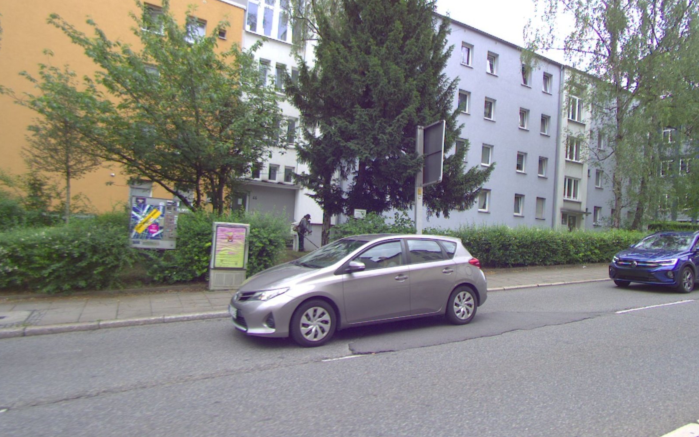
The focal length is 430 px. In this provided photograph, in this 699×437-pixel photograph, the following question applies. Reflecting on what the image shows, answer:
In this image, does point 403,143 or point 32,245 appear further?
point 403,143

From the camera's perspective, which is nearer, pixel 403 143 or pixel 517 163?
pixel 403 143

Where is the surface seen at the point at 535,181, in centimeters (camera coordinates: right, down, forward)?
(1256, -243, 2822)

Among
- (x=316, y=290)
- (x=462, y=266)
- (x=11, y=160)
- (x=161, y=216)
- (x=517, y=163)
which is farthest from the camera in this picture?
(x=517, y=163)

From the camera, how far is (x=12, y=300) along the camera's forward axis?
7834mm

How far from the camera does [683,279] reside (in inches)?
400

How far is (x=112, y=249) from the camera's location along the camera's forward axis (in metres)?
8.58

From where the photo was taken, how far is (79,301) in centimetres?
792

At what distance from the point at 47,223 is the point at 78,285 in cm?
192

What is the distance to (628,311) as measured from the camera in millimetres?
7435

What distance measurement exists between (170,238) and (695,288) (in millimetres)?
12614

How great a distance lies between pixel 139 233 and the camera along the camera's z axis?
907 cm

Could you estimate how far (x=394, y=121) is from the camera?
1087cm

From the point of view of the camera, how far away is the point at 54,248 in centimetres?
820

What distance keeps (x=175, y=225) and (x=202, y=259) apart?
0.97 m

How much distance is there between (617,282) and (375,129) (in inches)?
306

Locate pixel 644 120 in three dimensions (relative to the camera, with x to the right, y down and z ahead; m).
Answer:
(12.76, -4.09, 17.84)

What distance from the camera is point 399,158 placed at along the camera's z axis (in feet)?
38.0

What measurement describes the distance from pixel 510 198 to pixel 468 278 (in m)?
21.9

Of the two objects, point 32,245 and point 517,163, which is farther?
point 517,163

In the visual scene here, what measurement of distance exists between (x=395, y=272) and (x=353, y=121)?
6.57 meters

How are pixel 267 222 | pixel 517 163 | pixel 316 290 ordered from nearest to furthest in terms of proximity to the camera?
pixel 316 290
pixel 267 222
pixel 517 163

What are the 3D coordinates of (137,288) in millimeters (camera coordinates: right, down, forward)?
(-4302, 1359, 8987)
